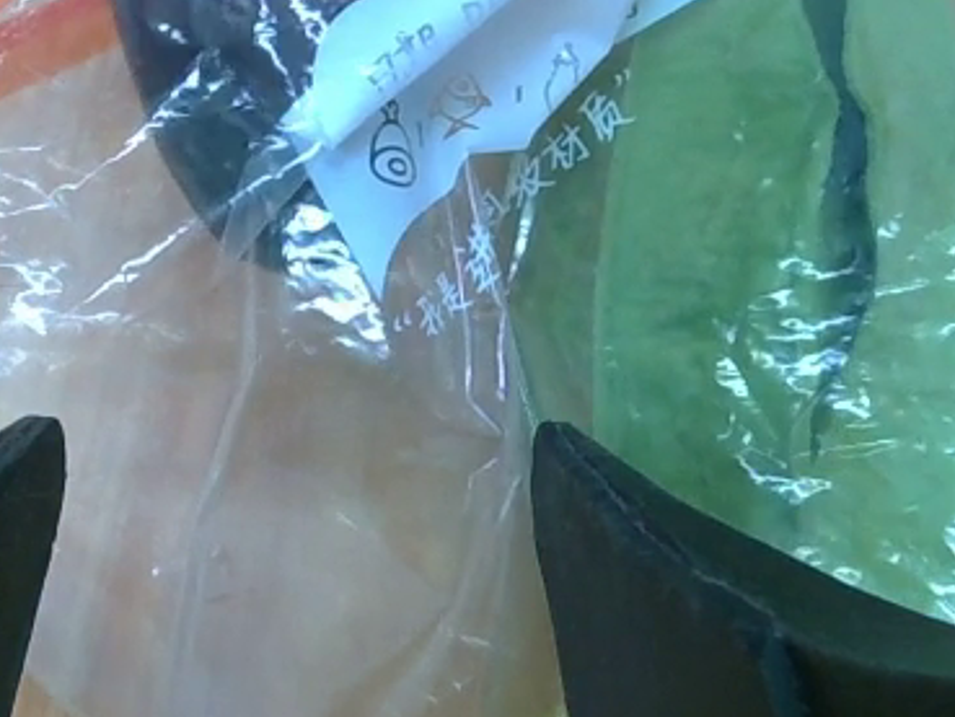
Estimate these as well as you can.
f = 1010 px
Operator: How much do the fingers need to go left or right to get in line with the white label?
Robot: 30mm right.
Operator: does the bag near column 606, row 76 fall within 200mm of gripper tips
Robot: Yes.
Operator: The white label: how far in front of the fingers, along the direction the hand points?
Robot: 50mm.
